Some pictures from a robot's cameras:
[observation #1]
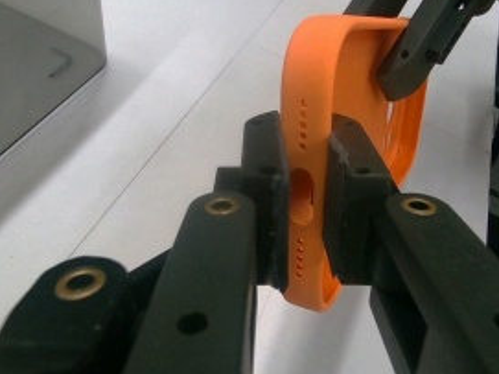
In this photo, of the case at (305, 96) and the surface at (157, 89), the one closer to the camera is the case at (305, 96).
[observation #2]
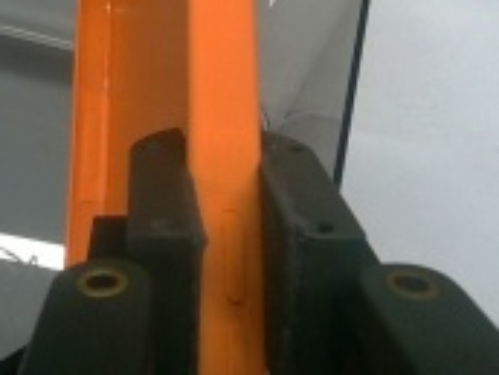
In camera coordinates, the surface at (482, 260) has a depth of twenty-three centimetres.
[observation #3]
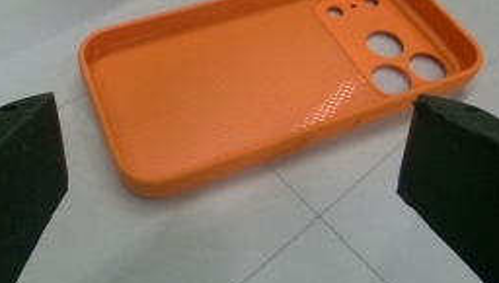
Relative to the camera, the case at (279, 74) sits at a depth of eighteen centimetres.
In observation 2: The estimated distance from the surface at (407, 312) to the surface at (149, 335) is three centimetres.
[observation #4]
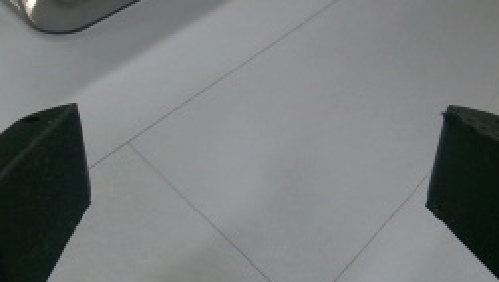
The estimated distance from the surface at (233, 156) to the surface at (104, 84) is seven centimetres.
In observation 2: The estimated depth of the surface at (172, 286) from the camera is eight centimetres.
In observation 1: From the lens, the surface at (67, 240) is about twenty centimetres away.
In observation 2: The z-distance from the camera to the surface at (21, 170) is twenty-one centimetres.
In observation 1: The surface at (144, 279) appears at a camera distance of seven centimetres.
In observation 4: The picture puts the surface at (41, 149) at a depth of eight centimetres.
